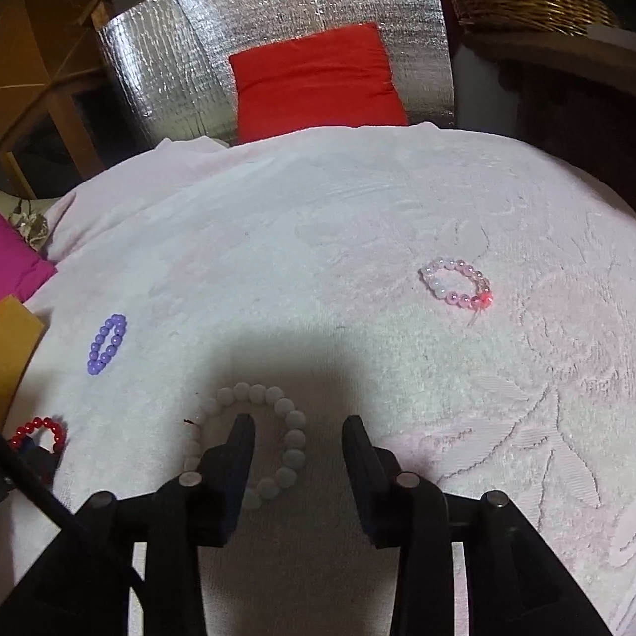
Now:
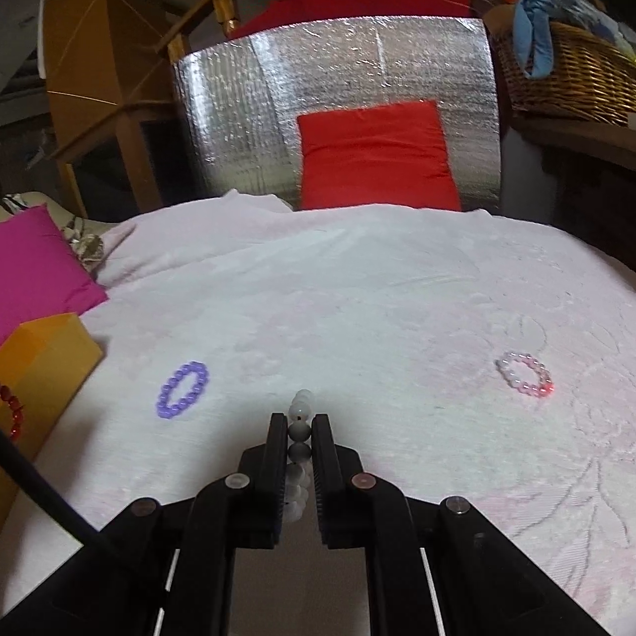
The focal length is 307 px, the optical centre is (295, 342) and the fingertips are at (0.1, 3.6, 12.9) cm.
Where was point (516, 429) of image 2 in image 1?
[440, 348]
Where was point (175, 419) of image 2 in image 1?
[100, 374]
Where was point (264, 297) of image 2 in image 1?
[181, 237]
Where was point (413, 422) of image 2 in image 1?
[310, 346]
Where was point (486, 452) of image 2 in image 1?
[397, 378]
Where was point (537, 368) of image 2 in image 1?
[474, 276]
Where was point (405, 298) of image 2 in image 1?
[318, 213]
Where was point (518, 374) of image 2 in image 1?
[447, 283]
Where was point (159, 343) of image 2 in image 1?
[90, 304]
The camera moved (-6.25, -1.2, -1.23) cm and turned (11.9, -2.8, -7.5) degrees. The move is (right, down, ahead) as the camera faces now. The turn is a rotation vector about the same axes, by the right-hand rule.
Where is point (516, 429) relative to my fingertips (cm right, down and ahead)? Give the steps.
Match in image 1: (440, 348)
Lens distortion: too large to triangulate
Estimated depth ≈ 15.8 cm
Right of the camera ≈ 14.6 cm
Down from the camera ≈ 5.8 cm
From the fingertips = (right, down, depth) − fingertips = (14.6, 5.8, 15.8) − (0.1, 3.6, 12.9) = (14.5, 2.2, 2.9) cm
Would closing now pinch that exact spot? no
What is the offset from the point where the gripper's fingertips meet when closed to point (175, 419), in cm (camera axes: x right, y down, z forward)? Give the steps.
Match in image 1: (100, 374)
Lens distortion: too large to triangulate
Estimated depth ≈ 22.9 cm
Right of the camera ≈ -9.7 cm
Down from the camera ≈ 6.2 cm
From the fingertips = (right, down, depth) − fingertips = (-9.7, 6.2, 22.9) − (0.1, 3.6, 12.9) = (-9.8, 2.6, 10.0) cm
Would closing now pinch that exact spot? no
